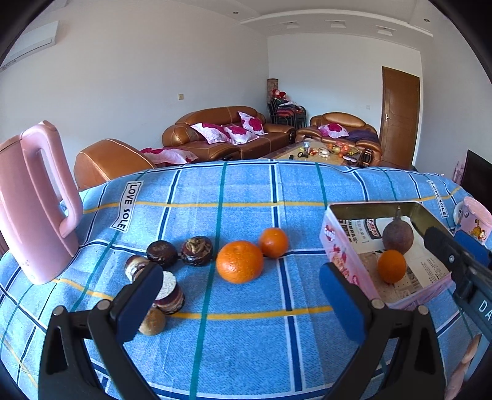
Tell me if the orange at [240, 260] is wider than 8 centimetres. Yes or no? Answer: no
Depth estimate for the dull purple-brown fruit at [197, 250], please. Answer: about 20 centimetres
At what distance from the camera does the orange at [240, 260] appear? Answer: about 17 centimetres
